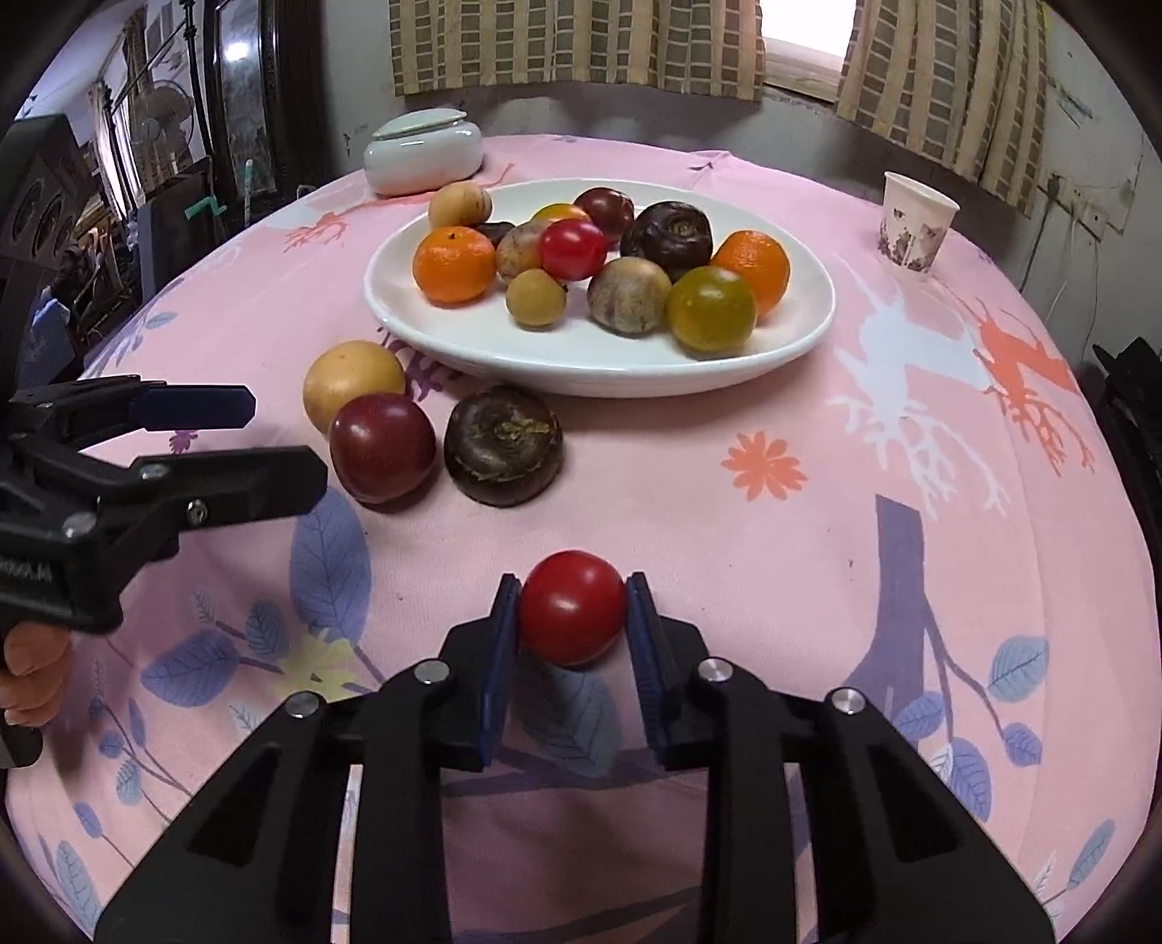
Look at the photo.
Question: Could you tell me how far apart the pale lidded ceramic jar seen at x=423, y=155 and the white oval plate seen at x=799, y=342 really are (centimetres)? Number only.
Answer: 42.1

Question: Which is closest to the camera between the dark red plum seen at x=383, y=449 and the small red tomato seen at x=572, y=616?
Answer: small red tomato

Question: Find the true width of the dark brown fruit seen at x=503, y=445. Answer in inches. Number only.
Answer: 1.6

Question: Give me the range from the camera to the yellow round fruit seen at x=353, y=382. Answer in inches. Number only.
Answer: 6.2

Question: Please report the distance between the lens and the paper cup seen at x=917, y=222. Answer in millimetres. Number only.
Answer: 237

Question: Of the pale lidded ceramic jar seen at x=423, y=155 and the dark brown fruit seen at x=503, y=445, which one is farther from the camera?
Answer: pale lidded ceramic jar

